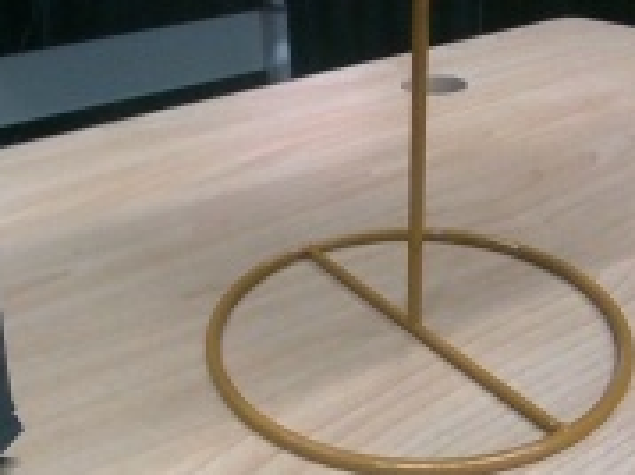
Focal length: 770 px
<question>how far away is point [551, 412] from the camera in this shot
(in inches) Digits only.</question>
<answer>10.1</answer>
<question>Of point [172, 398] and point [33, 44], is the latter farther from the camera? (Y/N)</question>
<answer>Y</answer>
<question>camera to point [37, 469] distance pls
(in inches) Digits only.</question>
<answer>9.6</answer>
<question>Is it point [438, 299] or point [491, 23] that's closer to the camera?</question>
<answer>point [438, 299]</answer>
